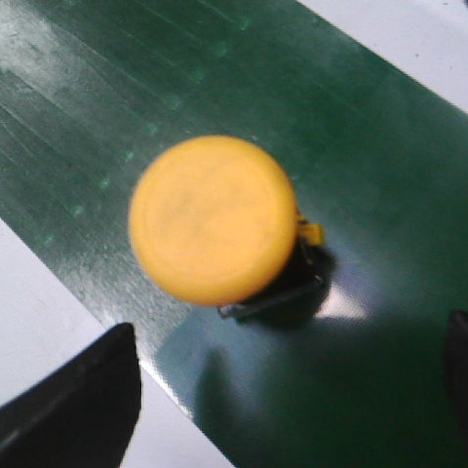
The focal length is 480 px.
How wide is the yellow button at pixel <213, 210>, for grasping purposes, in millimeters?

31

